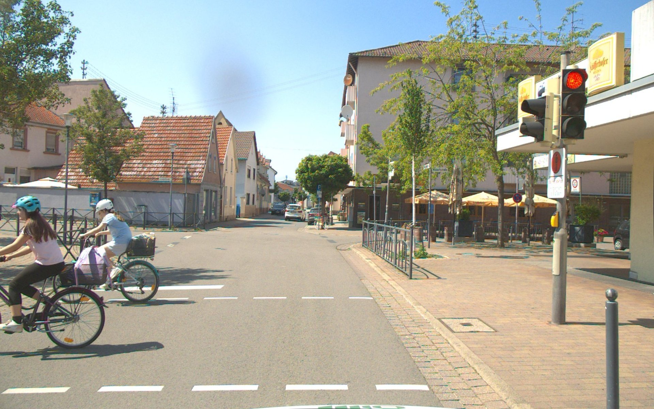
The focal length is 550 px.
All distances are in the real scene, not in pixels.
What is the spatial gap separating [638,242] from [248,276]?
8.03 metres

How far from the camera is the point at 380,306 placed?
8.08m

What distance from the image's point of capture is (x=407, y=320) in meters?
7.08

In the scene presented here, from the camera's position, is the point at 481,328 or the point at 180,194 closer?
the point at 481,328

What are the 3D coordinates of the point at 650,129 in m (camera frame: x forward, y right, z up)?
(9.72, 5.63, 1.21)

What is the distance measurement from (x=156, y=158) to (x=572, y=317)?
120 ft

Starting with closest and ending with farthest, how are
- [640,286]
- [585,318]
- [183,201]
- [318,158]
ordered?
1. [585,318]
2. [640,286]
3. [183,201]
4. [318,158]

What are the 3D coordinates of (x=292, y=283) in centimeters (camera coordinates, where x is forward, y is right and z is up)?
(1039, -75, -148)

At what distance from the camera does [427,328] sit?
22.0 ft

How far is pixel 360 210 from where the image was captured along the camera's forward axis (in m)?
40.8

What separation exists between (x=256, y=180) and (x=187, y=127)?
25342 millimetres

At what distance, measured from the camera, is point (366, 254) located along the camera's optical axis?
16.6 meters

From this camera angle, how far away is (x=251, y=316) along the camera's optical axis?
23.8 ft

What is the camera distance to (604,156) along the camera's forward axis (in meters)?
14.2

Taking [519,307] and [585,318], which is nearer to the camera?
[585,318]

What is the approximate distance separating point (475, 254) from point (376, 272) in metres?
4.82

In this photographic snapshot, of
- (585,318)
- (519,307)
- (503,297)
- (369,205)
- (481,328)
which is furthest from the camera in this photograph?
(369,205)

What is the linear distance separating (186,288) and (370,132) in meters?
32.1

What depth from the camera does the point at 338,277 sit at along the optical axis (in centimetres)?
1136

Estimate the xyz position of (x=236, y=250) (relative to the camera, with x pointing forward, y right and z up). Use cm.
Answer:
(1888, -328, -161)

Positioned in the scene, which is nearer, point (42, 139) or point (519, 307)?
point (519, 307)

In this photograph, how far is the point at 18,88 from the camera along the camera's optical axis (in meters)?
10.8

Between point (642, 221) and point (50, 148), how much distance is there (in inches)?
1856
